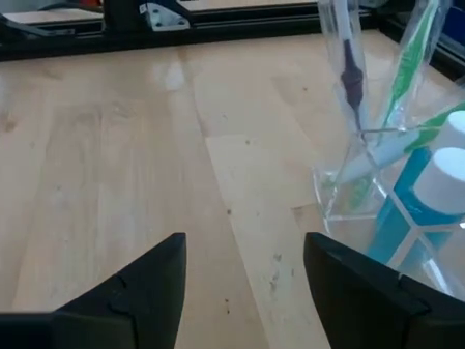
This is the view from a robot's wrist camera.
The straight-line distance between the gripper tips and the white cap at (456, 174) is 9.5 cm.
